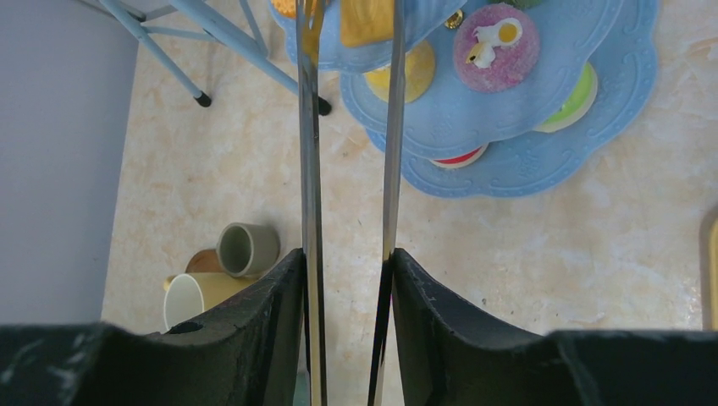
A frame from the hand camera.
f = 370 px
> Dragging the mouse pointer from the top tier at column 352, row 55 to the yellow mug at column 196, row 291 in this image, which way would it move, right or left?
Left.
> If the gripper ignored the item closer to the image's bottom edge, which of the yellow mug at column 196, row 291 or the yellow cake at column 420, row 67 would it pick?
The yellow cake.
> Of the yellow cake at column 420, row 67 and the yellow mug at column 196, row 291, is the yellow mug at column 196, row 291 the one that isn't nearer the camera?
Yes.
> Seen by the camera, which item is not farther left, the yellow mug at column 196, row 291 or the yellow cake at column 420, row 67?
The yellow cake.
> Which statement about distance from the camera is false: the yellow cake at column 420, row 67 is nearer or the yellow mug at column 196, row 291 is nearer?
The yellow mug is nearer.
